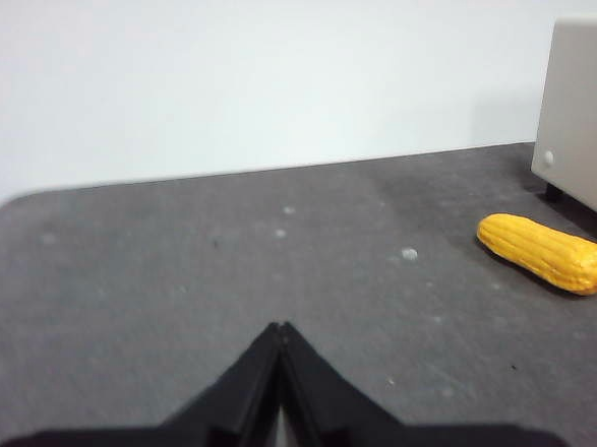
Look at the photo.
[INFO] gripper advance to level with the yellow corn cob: 0.24 m.
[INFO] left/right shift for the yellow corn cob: 0.23 m right.
